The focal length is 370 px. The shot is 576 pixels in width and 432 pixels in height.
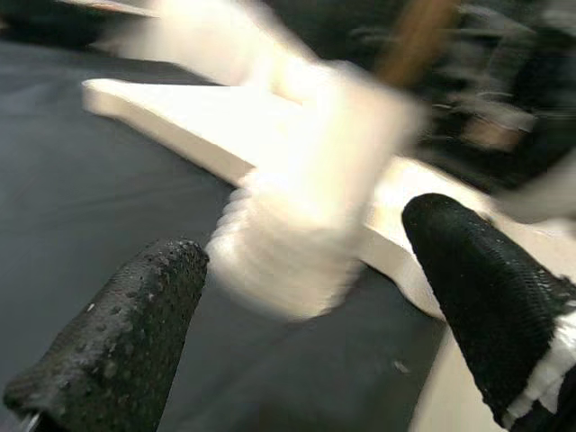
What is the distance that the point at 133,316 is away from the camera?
64 mm

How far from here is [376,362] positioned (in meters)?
0.232

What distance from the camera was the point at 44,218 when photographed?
270mm

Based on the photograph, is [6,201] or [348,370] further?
[6,201]

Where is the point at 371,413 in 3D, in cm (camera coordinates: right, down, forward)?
(4.4, 10.9, 19.9)

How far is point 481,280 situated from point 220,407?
0.511ft

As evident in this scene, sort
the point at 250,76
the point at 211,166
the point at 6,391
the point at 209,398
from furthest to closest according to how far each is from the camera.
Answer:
the point at 250,76, the point at 211,166, the point at 209,398, the point at 6,391

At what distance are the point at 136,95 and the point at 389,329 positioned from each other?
0.444 m

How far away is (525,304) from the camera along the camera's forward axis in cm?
6.2

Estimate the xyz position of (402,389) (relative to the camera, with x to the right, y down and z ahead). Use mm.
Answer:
(68, 106, 221)

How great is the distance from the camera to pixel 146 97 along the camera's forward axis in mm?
497

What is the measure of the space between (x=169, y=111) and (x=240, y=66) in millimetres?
451

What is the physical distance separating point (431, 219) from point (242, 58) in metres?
0.871

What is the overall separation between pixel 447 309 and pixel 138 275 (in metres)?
0.067

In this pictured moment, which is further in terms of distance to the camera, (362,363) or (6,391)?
(362,363)

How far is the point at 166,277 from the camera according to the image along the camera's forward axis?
0.252ft

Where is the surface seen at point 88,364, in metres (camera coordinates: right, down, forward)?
(-0.031, 0.023, 0.055)

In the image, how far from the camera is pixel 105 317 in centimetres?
6.2

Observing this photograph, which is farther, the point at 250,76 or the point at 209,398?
the point at 250,76

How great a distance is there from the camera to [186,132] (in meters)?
0.447

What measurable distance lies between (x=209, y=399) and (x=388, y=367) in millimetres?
115

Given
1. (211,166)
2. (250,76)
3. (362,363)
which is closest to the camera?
(362,363)

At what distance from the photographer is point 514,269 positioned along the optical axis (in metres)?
0.066
